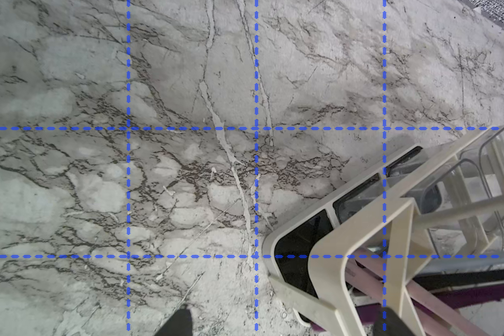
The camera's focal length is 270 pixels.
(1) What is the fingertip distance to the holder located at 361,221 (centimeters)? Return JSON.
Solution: {"answer_cm": 9.2}
